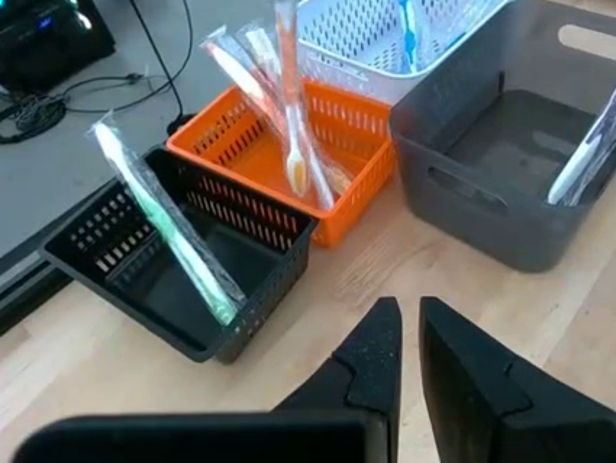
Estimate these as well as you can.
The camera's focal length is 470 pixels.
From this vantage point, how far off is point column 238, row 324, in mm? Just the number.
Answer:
275
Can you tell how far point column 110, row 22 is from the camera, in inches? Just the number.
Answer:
97.9
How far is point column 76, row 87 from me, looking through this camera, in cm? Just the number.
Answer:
215.8
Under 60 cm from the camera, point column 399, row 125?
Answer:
Yes
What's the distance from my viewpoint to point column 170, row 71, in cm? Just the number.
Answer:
208.7
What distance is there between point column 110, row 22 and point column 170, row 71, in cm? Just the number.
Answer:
68.1
